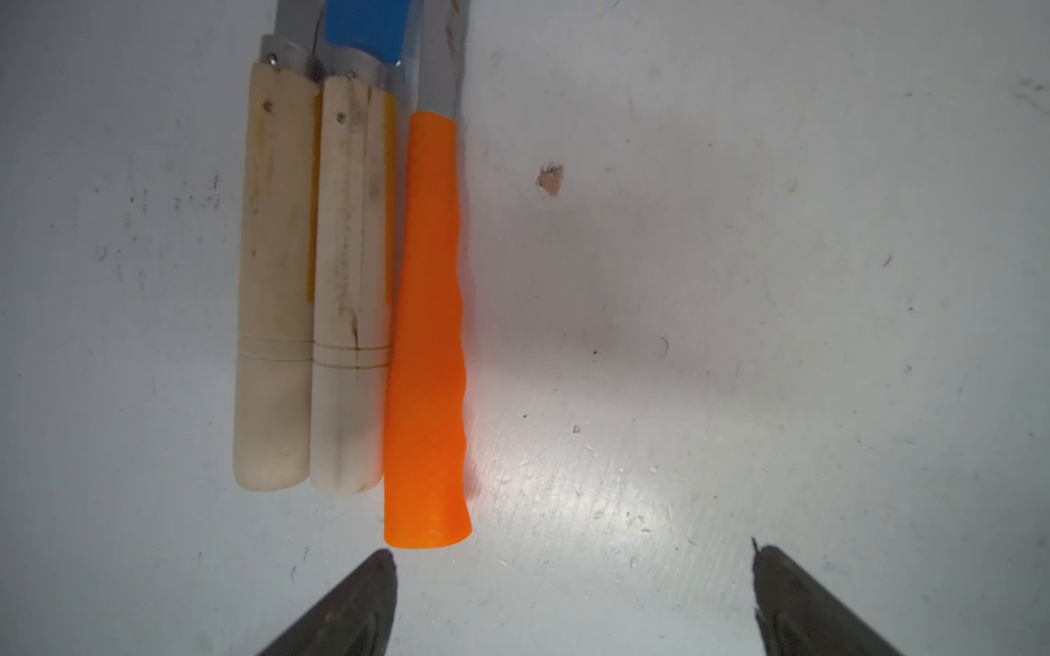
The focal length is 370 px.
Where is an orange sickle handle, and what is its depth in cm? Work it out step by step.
Pixel: (424, 440)
Edges: (421, 112), (428, 547)
Span in the image = √((428 − 421)² + (547 − 112)²) = 435 px
Physical span ≈ 14.9 cm
Depth = focal length × physical span ÷ span in the image = 370 × 14.9 ÷ 435 = 12.7 cm
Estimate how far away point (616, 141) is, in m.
0.14
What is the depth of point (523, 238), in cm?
14.4
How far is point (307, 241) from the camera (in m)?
0.12
